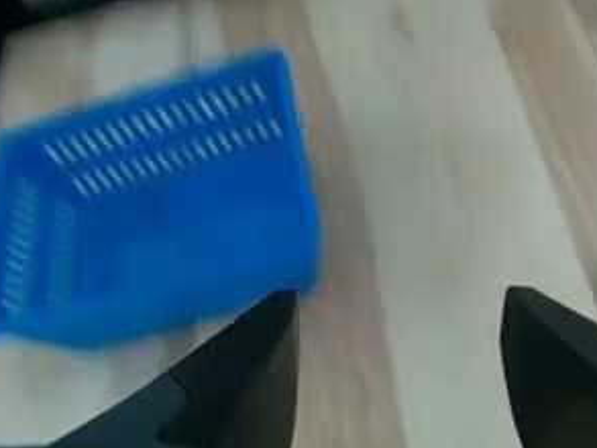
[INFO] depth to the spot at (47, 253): 35 cm
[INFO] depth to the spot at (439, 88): 36 cm
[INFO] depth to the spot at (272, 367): 8 cm
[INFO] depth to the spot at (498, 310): 29 cm
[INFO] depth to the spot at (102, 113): 35 cm
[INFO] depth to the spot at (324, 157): 36 cm
